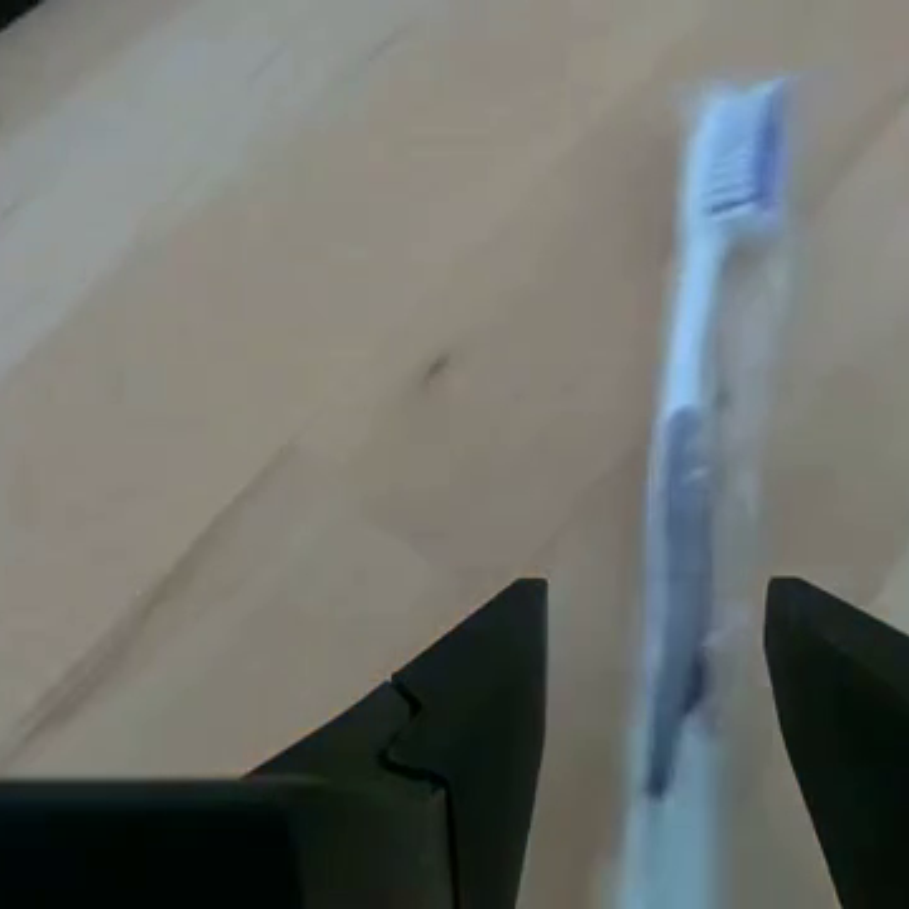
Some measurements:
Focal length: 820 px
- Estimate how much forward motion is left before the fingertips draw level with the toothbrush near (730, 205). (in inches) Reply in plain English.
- The axial distance from the jaws to the toothbrush near (730, 205) is 2.6 inches.
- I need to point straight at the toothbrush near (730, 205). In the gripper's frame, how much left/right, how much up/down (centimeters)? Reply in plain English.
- To line the gripper up with the toothbrush near (730, 205) in its own frame, it should move 1.9 centimeters to the right and 4.8 centimeters up.
